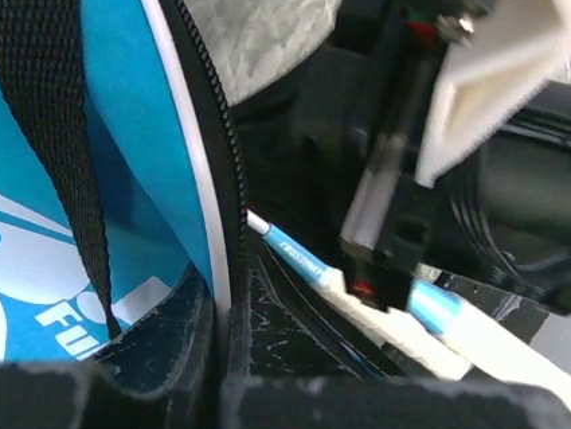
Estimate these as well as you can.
[request] How far is the point at [448, 26] from where the picture was taken? [m]
[reply] 0.089 m
[request] Which has more distance from the camera: the point at [251, 328] or the point at [304, 238]?
[reply] the point at [304, 238]
[request] what's the real distance the point at [304, 238] to the point at [176, 301]
[m]
[reply] 0.100 m
[request] Report the depth value at the point at [176, 301]. [m]
[reply] 0.105 m
[request] For this image, determine the depth of the point at [272, 198]. [m]
[reply] 0.191 m
[request] Estimate the true distance between the point at [251, 328] and the point at [448, 26]. [m]
[reply] 0.056 m
